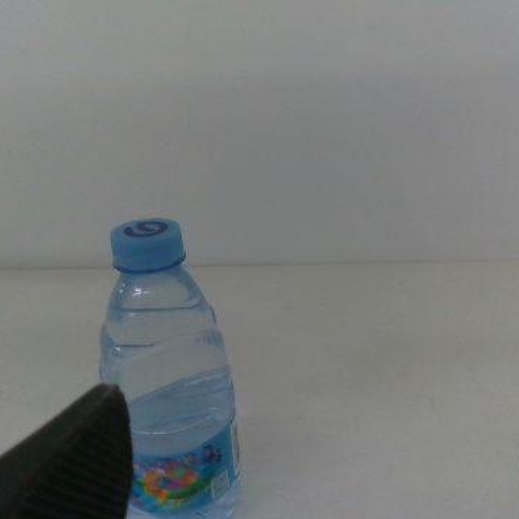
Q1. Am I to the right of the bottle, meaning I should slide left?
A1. Yes

